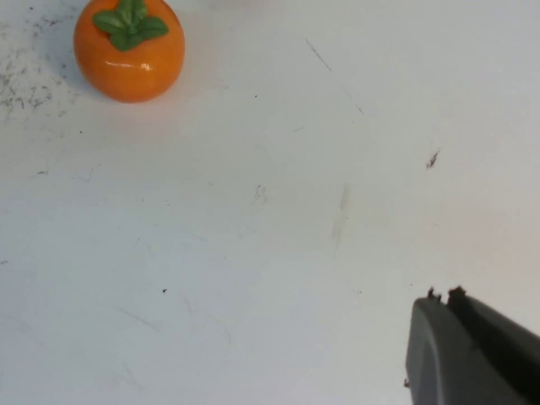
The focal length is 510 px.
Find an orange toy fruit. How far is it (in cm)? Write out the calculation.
Pixel: (129, 40)
Opposite edges: (74, 51), (184, 51)
Size in the image = 184 − 74 = 110 px
Actual size ≈ 8.1 cm
Distance from the camera = focal length × actual size / size in the image = 510 × 8.1 / 110 = 37.6 cm
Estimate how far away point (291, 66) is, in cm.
46.2
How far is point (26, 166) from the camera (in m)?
0.384
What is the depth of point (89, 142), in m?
0.401
